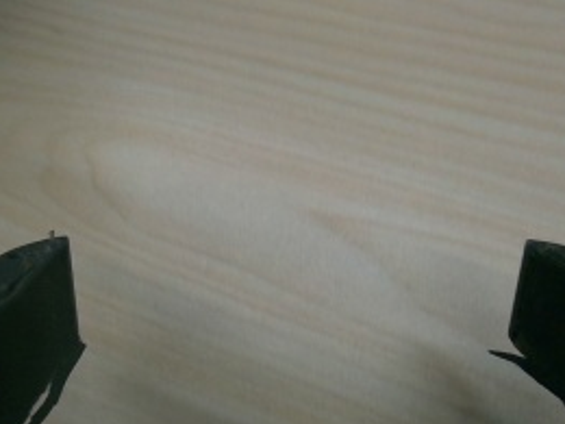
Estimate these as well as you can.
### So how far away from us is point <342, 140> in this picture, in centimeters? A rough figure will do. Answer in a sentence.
Point <342, 140> lies at roughly 14 centimetres from the camera.

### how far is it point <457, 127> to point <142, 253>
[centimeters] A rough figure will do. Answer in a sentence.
The distance from point <457, 127> to point <142, 253> is 10 centimetres.

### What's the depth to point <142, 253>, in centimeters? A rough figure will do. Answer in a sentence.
Point <142, 253> is at a depth of 12 centimetres.

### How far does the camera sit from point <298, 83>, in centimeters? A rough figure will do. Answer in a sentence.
Along the camera's viewing axis, point <298, 83> is 15 centimetres out.

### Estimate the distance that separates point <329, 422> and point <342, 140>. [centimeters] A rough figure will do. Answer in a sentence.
The direct distance between point <329, 422> and point <342, 140> works out to 8 centimetres.

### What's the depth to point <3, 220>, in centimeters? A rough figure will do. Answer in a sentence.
Point <3, 220> lies at roughly 12 centimetres from the camera.

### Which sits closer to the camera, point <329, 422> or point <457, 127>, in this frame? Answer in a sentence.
The nearer to the camera, of point <329, 422> and point <457, 127>, is point <329, 422>.

